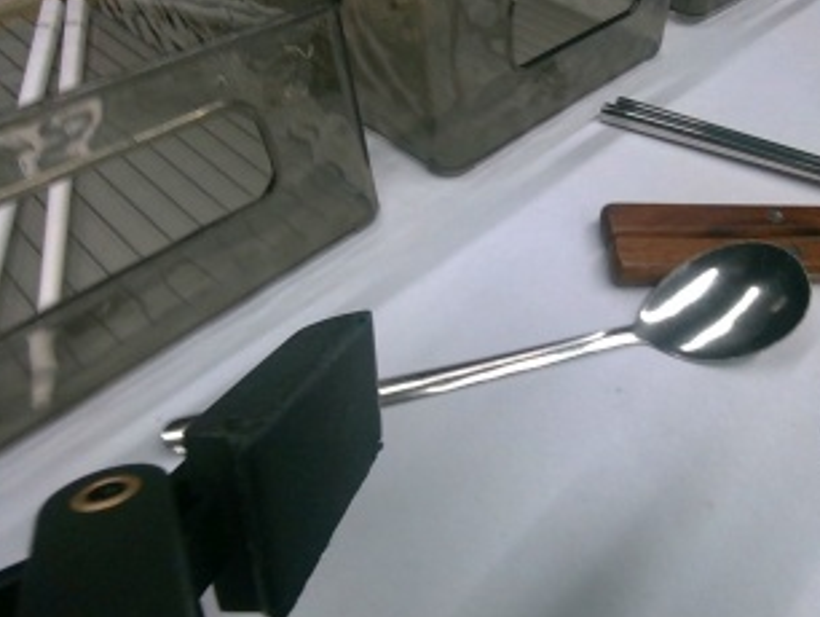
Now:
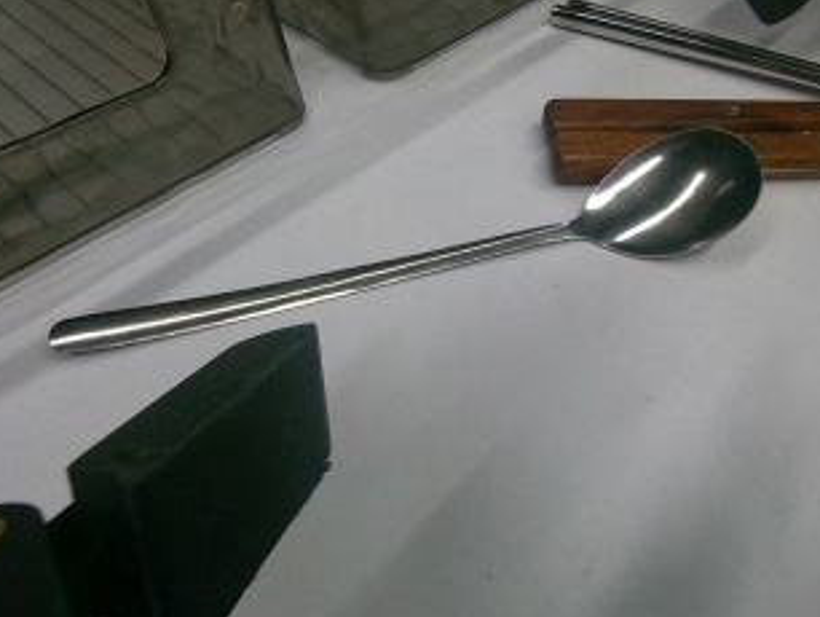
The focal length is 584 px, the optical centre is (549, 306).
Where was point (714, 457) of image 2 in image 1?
[773, 567]
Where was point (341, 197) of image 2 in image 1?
[416, 296]
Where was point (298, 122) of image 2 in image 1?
[373, 219]
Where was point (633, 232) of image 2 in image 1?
[691, 340]
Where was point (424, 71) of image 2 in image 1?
[486, 167]
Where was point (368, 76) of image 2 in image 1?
[434, 173]
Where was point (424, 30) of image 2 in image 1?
[488, 132]
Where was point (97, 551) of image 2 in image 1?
on the gripper
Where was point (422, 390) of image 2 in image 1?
[500, 494]
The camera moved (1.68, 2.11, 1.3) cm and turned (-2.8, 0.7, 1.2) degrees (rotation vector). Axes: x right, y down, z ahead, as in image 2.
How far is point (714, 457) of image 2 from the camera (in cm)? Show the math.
Same point in image 1: (773, 567)
Lens distortion: small
Corrected for the turn = (773, 567) rotated by (2.8, -0.7, -1.2) degrees = (765, 528)
Parallax in y = 528 − 457 = 71 px
Pixels from centre = 528 − 306 = 222 px
Depth = (focal length × move down − pixels from centre × move ahead) / parallax = (584 × 2.11 − 222 × 1.3) / 71 = (1232.24 − 288.6) / 71 = 943.64 / 71 = 13.3 cm
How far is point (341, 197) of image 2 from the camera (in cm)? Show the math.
Same point in image 1: (416, 296)
Lens distortion: small
Corrected for the turn = (416, 296) rotated by (2.8, -0.7, -1.2) degrees = (408, 270)
Parallax in y = 270 − 197 = 73 px
Pixels from centre = 270 − 306 = -36 px
Depth = (focal length × move down − pixels from centre × move ahead) / parallax = (584 × 2.11 − (-36) × 1.3) / 73 = (1232.24 − (-46.8)) / 73 = 1279.04 / 73 = 17.5 cm
